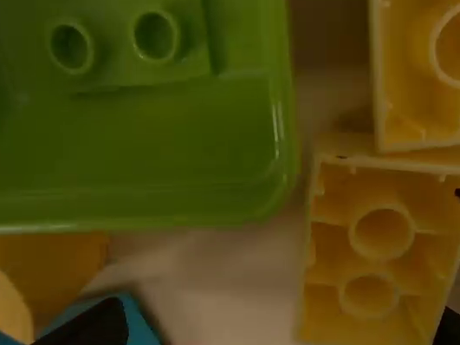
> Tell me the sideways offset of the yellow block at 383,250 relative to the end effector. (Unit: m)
Right by 0.024 m
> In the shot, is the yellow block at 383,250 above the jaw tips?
Yes
